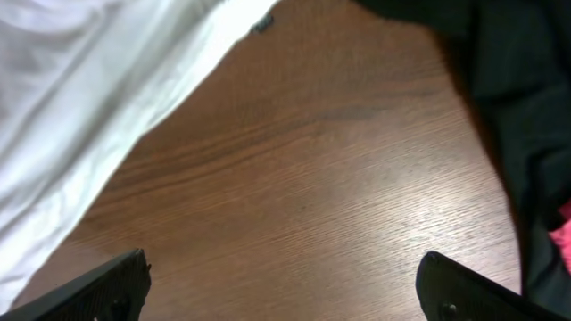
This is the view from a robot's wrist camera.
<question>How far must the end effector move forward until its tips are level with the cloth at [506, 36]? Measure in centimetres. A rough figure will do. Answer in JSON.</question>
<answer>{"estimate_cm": 15}</answer>
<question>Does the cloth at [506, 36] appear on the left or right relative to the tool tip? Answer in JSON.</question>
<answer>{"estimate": "right"}</answer>
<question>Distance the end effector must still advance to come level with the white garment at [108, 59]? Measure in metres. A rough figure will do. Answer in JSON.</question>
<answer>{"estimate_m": 0.15}</answer>
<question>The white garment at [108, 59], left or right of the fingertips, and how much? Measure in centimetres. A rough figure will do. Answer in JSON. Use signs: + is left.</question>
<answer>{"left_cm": 13}</answer>
